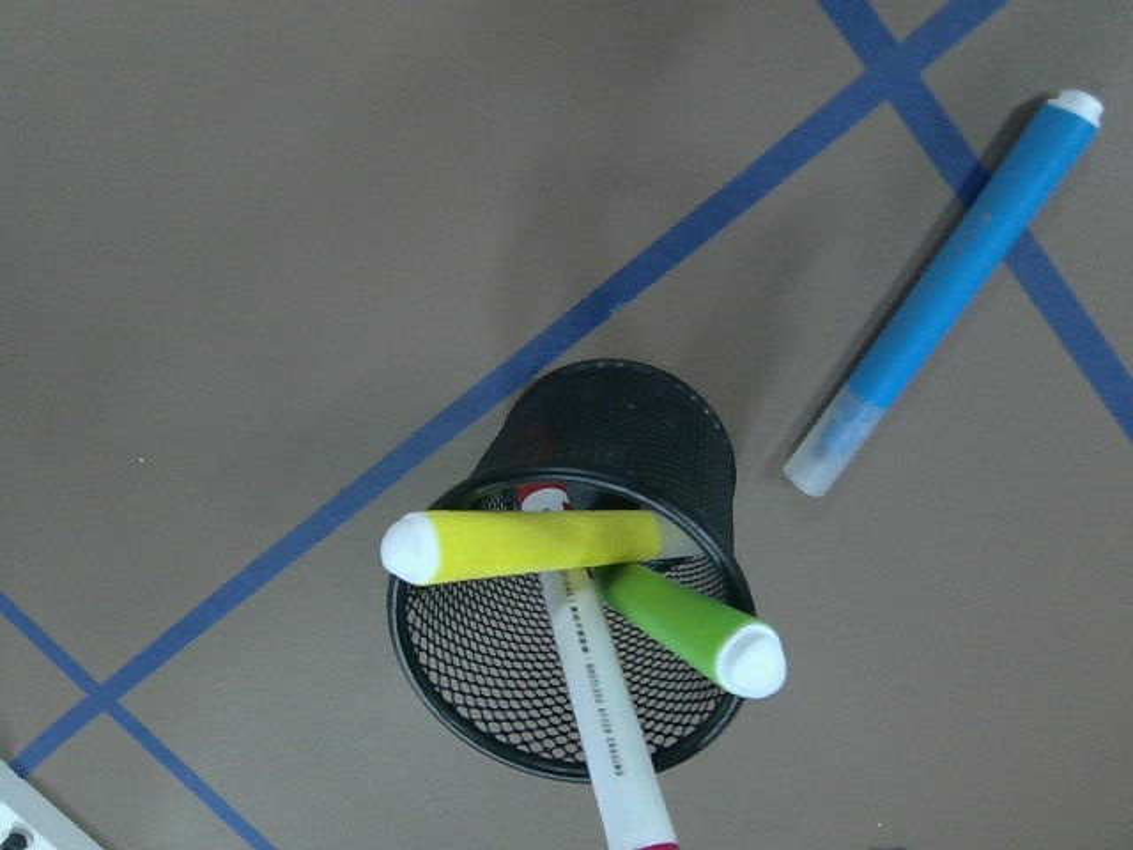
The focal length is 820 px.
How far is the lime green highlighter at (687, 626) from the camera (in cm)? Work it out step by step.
True size ≈ 1.4 cm
Opposite edges: (675, 652), (703, 595)
Size in the image = √((703 - 675)² + (652 - 595)²) = 64 px
Distance = focal length · true size / size in the image = 820 · 1.4 / 64 = 17.9 cm
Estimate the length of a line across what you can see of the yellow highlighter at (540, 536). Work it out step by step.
True size ≈ 1.4 cm
Opposite edges: (540, 512), (540, 571)
Size in the image = 571 - 512 = 59 px
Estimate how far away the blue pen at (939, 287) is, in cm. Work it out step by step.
True size ≈ 1.5 cm
Opposite edges: (922, 275), (965, 307)
Size in the image = √((965 - 922)² + (307 - 275)²) = 54 px
Distance = focal length · true size / size in the image = 820 · 1.5 / 54 = 22.8 cm
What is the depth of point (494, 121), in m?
0.250
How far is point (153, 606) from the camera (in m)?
0.341
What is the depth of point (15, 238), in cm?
29.2
